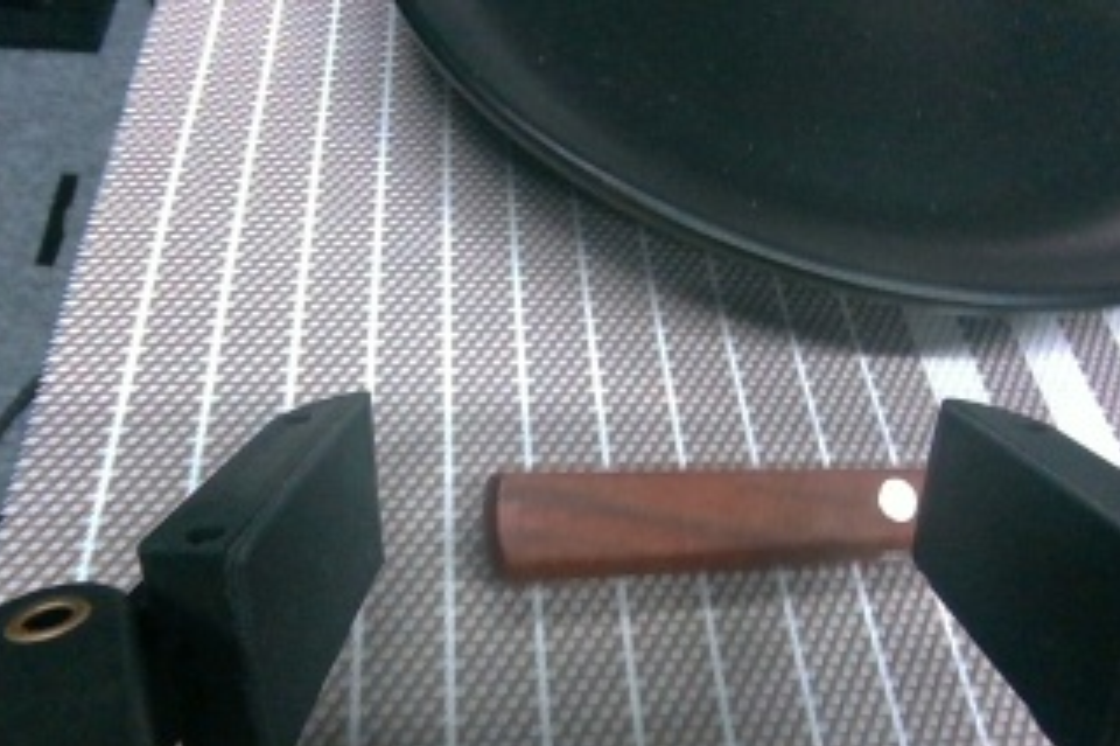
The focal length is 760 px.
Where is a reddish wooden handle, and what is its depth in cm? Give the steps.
Position in the image: (579, 523)
Endpoints: (704, 470), (706, 568)
Apparent size = √((706 - 704)² + (568 - 470)²) = 98 px
Actual size ≈ 1.5 cm
Depth = focal length · actual size / apparent size = 760 · 1.5 / 98 = 11.6 cm
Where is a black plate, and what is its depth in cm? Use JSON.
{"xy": [974, 152], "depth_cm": 16.6}
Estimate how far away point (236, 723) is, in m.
0.07
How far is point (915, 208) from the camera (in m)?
0.15
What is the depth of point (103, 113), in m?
0.96
